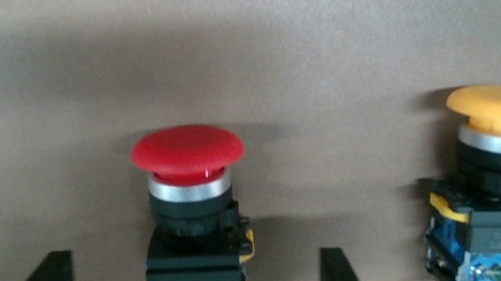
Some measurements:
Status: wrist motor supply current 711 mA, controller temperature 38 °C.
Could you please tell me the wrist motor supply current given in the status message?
The wrist motor supply current is 711 mA.
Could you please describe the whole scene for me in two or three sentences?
Two mushroom-shaped push buttons rest on a plain greyish-beige surface, a red one left of centre and a yellow one partly cut off at the right edge. Each has a silver collar and a dark body beneath its cap. Two dark gripper tips poke in at the bottom edge, on either side of the red button.
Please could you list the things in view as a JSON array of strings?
["red push button", "yellow push button", "two dark gripper tips", "greyish-beige surface"]
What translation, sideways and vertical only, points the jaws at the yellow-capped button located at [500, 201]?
In the plane perpendicular to the gripper's axis, the tool must move to align with the yellow-capped button located at [500, 201] by 10.3 cm right and 2.7 cm up.
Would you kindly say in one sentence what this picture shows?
The picture shows a red push button and a partly visible yellow push button on a plain surface, with dark gripper tips at the bottom edge.
